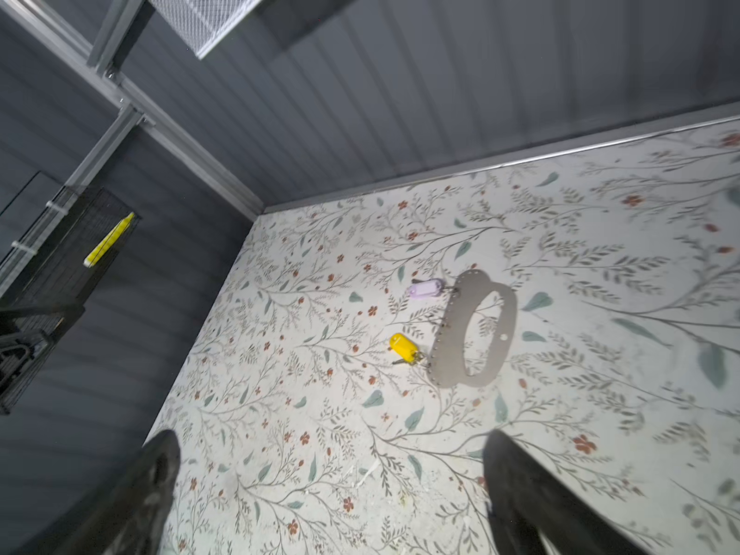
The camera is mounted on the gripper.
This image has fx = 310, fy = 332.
Input: Find the depth of the yellow key near (x=404, y=347).
A. 8.7 inches
B. 4.5 inches
C. 16.7 inches
Output: C.
Input: Find the depth of the lilac key near (x=425, y=289).
A. 18.0 inches
B. 34.7 inches
Output: A.
Input: Find the depth of pixel (x=223, y=223).
A. 57.1 inches
B. 19.8 inches
C. 33.7 inches
Output: C.
Input: Find the depth of pixel (x=588, y=303).
A. 13.8 inches
B. 8.4 inches
C. 5.1 inches
D. 3.1 inches
Output: A.
Input: Find the depth of pixel (x=124, y=83).
A. 35.9 inches
B. 77.2 inches
C. 24.5 inches
D. 52.6 inches
Output: C.
